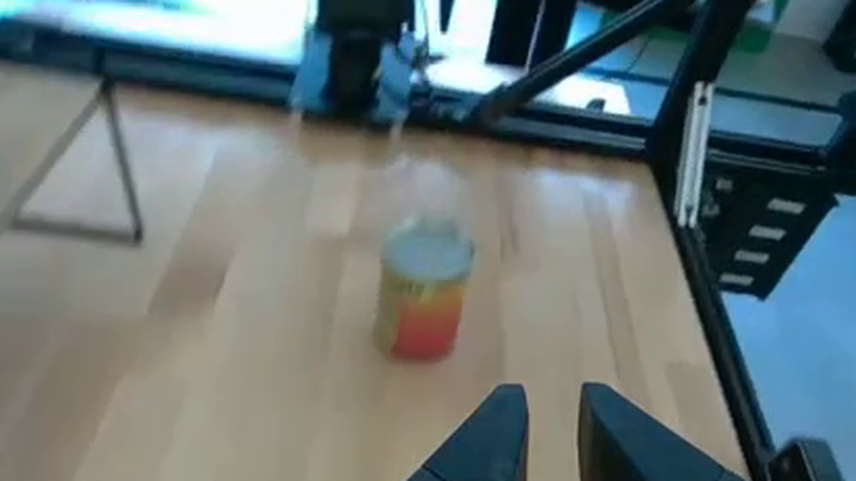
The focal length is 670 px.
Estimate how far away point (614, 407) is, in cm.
9.5
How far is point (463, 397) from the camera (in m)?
0.518
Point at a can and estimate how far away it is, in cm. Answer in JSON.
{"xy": [425, 247], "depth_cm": 47.9}
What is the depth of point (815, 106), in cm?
310.2
